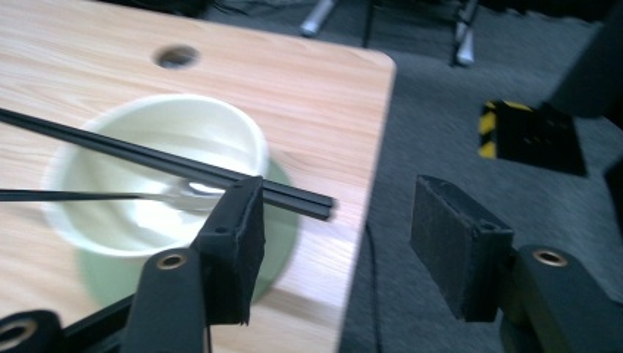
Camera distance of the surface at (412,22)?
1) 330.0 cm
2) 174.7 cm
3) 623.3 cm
2
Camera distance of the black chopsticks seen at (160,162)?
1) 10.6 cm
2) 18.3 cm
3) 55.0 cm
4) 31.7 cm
2
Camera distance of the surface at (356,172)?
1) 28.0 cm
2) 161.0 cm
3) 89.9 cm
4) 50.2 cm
1
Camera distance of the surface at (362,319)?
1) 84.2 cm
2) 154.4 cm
1
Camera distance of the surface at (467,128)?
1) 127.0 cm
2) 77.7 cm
1
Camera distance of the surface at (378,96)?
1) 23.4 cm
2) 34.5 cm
2
